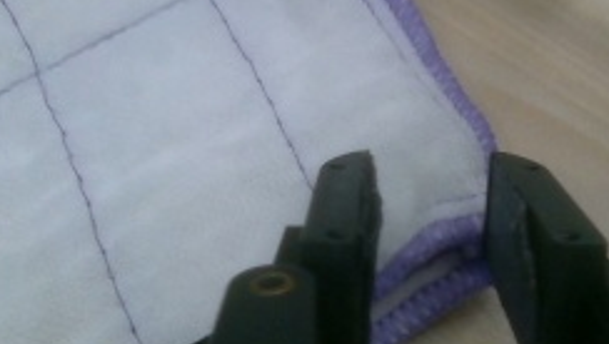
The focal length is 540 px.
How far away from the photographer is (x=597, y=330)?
0.066m

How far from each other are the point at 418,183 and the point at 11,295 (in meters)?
0.077

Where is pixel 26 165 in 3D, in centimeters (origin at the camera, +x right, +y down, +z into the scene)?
(-5.8, -0.1, 12.3)

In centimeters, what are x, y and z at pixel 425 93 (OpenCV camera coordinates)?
(2.6, -1.6, 11.1)

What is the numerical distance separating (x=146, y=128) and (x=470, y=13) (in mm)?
89

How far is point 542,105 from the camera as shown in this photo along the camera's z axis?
0.433 feet

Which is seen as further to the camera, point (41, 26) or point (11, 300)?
point (41, 26)

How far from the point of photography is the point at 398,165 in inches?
3.99

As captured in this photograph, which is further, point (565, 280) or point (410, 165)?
point (410, 165)

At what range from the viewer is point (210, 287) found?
0.101m

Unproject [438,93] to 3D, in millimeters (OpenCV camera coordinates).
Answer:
(28, -17, 111)

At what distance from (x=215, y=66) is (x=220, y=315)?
7.6 centimetres

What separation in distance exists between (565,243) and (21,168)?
0.109 meters

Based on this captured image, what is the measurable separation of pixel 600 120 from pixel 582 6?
1.35 inches

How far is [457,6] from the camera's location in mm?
144

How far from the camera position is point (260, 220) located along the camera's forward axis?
10.3cm

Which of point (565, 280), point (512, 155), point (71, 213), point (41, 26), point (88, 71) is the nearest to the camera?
point (565, 280)

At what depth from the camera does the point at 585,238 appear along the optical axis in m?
0.067

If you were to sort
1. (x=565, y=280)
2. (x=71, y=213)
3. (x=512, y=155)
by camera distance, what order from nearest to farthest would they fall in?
(x=565, y=280) → (x=512, y=155) → (x=71, y=213)

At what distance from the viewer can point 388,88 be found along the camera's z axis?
0.371 feet

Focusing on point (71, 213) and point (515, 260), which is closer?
point (515, 260)

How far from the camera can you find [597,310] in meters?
0.066

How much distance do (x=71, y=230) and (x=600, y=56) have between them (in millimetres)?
131
